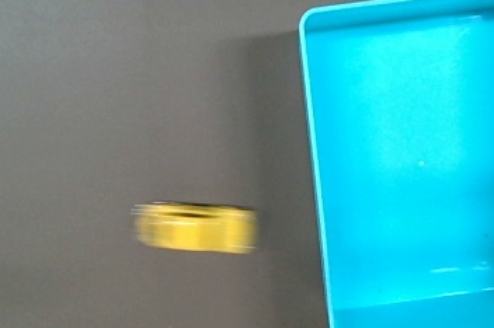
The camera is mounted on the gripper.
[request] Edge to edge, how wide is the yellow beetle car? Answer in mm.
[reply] 49
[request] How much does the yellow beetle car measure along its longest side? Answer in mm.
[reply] 125
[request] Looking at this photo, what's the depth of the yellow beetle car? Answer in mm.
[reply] 560
